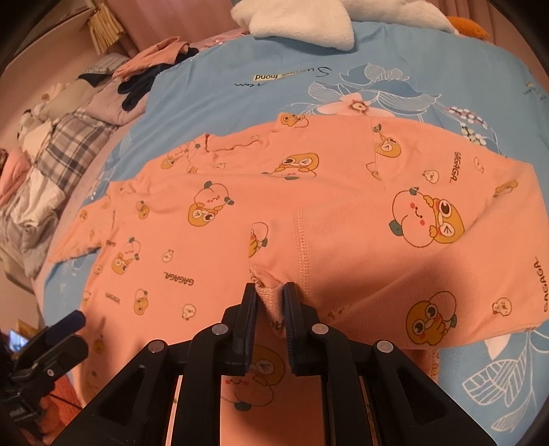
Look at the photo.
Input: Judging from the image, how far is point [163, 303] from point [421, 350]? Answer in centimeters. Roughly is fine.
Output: Close to 18 cm.
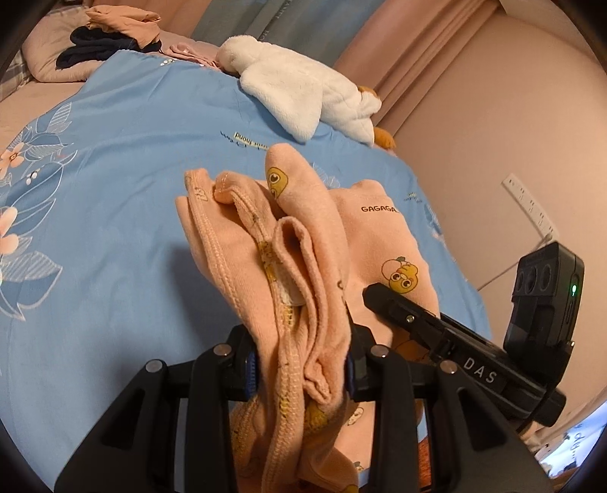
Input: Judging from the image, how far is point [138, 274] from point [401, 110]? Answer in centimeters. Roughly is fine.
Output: Close to 178 cm.
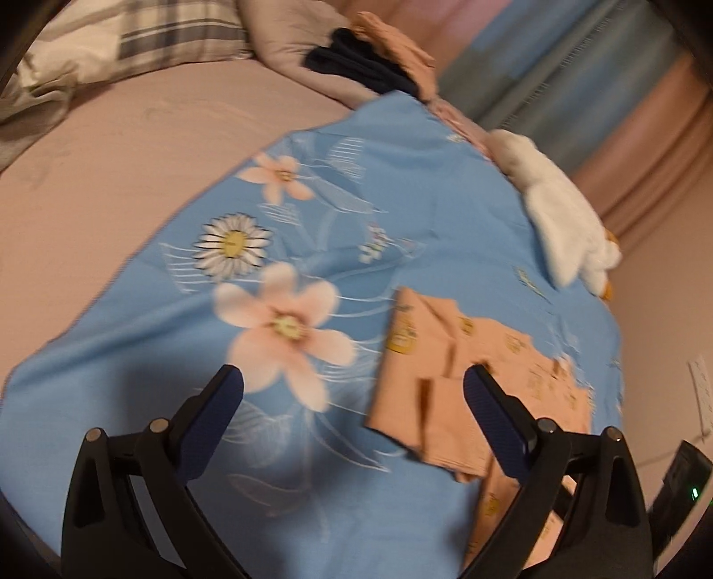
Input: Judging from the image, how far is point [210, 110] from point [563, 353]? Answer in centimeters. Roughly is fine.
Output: Close to 74 cm.
